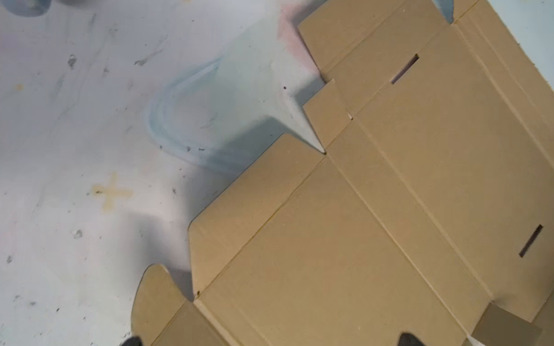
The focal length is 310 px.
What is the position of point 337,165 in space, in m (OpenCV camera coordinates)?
(0.049, -0.005, 0.252)

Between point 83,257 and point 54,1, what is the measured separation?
16.1 centimetres

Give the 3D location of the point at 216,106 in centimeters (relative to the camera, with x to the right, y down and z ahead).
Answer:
(-4.6, -4.6, 22.8)

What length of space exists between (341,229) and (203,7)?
195 millimetres

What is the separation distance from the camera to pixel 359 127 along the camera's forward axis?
26.4cm

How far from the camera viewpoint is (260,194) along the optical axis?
0.223 metres

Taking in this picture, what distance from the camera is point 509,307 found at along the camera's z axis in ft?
0.957

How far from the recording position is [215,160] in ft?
0.730

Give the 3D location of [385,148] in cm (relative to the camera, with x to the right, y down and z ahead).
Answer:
(9.3, -1.9, 27.0)

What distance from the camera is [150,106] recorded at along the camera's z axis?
0.213 m

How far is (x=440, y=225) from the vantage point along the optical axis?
27.8 centimetres

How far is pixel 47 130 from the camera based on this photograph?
0.627 ft

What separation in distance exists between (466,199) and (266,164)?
19.8 centimetres

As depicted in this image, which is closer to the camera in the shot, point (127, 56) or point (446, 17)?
point (127, 56)

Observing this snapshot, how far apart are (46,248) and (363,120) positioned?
24.4 cm

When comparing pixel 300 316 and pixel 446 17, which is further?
pixel 446 17

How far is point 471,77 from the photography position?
312mm

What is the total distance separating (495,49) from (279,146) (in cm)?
25.7

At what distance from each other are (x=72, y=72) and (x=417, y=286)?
0.303m

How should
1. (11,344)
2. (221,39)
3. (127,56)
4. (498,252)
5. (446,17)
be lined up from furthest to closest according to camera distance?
(446,17) > (498,252) > (221,39) > (127,56) > (11,344)

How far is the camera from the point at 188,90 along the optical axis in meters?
0.223

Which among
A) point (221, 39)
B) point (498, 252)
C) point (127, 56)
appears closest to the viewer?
point (127, 56)

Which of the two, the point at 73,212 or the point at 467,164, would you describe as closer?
the point at 73,212
